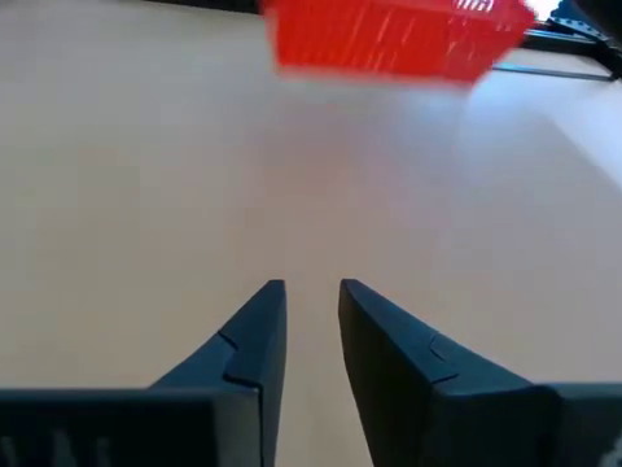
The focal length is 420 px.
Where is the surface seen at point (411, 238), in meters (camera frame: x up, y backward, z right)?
(-0.003, -0.254, 0.059)

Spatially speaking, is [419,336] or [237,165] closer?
[419,336]

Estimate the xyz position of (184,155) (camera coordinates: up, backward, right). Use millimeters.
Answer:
(50, -268, -81)

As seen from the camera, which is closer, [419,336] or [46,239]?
[419,336]

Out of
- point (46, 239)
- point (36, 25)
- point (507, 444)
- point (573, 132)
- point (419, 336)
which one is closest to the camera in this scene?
point (507, 444)

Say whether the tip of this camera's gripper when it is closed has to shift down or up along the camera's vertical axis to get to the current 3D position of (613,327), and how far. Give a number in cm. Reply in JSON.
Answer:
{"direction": "down", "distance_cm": 3.1}

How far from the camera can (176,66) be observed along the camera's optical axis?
13.78 inches

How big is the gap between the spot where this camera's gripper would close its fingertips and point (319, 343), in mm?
86

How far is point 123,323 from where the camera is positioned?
0.578 ft

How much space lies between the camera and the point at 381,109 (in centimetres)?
36.6

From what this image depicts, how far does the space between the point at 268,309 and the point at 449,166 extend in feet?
0.874

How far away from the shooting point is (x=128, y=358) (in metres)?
0.166

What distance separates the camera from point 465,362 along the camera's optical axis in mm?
69

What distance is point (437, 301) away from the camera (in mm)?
223

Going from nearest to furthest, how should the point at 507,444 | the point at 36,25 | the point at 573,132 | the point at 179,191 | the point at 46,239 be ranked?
1. the point at 507,444
2. the point at 46,239
3. the point at 179,191
4. the point at 36,25
5. the point at 573,132

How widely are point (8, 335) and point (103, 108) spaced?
181mm

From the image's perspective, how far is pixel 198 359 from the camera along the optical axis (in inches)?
2.58

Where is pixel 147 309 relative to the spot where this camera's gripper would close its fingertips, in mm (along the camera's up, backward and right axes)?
(-14, -74, -76)

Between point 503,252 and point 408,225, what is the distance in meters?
0.059

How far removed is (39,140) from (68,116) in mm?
32

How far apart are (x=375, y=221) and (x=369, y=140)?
91 millimetres

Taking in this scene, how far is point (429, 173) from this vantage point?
309 mm

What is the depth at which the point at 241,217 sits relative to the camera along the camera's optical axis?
23.8 centimetres

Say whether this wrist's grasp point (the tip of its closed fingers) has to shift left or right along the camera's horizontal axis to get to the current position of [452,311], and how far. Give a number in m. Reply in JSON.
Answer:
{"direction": "right", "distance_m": 0.068}

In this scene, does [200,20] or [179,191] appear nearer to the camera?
[179,191]

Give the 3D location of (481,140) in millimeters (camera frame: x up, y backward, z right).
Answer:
(76, -360, 140)

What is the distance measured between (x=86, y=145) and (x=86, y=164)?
19 mm
